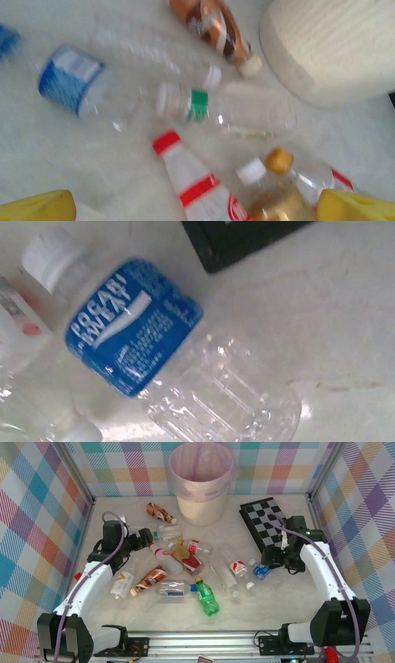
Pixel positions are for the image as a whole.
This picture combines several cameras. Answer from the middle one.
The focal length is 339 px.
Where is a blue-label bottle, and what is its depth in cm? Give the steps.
Position in the image: (165, 359)
Opposite edges: (118, 390), (196, 302)
Size in the image = √((196 − 118)² + (390 − 302)²) = 118 px
Physical size ≈ 5.9 cm
Depth = focal length × physical size ÷ size in the image = 339 × 5.9 ÷ 118 = 17.0 cm
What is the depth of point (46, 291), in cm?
21.6
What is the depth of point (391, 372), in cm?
20.5
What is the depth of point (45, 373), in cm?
23.4
